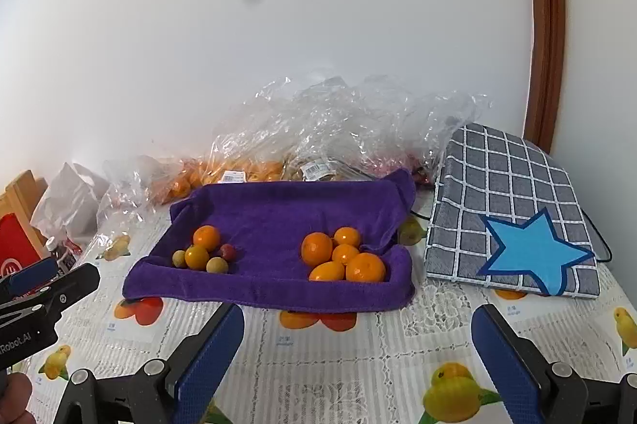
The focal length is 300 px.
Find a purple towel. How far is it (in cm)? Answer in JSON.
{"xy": [264, 219], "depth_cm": 44.3}
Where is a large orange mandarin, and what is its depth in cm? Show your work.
Position in the image: (364, 266)
Edge pixels: (346, 267), (385, 267)
Span in pixels = 385 − 346 = 39 px
True span ≈ 4.2 cm
Distance = focal length × true span / span in pixels = 300 × 4.2 / 39 = 32.3 cm
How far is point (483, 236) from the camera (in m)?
0.363
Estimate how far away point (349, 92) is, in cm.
41.6
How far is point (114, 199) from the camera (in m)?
0.411
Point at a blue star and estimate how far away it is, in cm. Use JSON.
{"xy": [530, 249], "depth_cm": 33.3}
